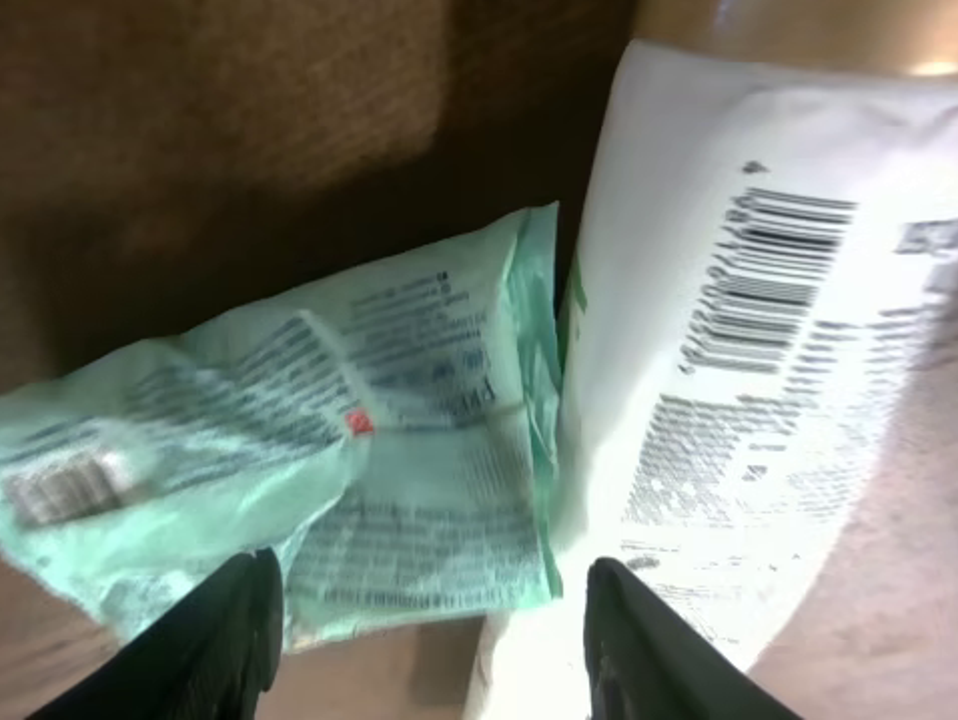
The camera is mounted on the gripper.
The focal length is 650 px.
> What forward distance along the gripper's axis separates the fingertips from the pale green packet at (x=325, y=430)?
Estimated 2.9 cm.
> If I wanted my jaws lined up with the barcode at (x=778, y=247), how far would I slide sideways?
4.5 cm to the right, approximately.
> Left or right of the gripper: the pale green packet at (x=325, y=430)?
The answer is left.
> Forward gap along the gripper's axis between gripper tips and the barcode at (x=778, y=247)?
0.7 cm in the pointing direction.
